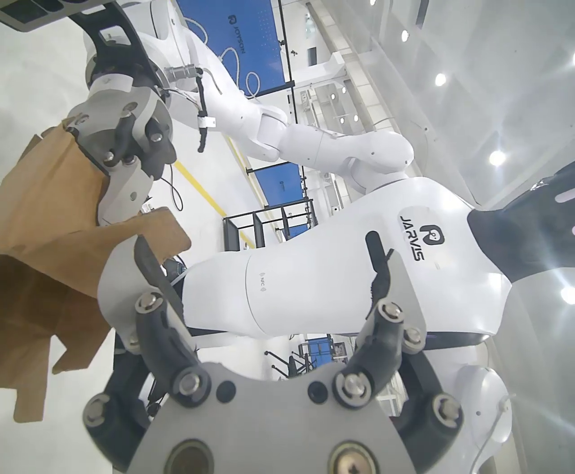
- In this picture, how far from the camera is pixel (269, 68)?
a) 17 ft
b) 2 ft
c) 9 ft
d) 4 ft
- c
- please estimate depth for pixel (394, 86)
a) 26 ft
b) 8 ft
c) 4 ft
d) 14 ft
- d
- From the viewpoint of this shot, is pixel (205, 238) under 3 ft away?
a) No
b) Yes
- a
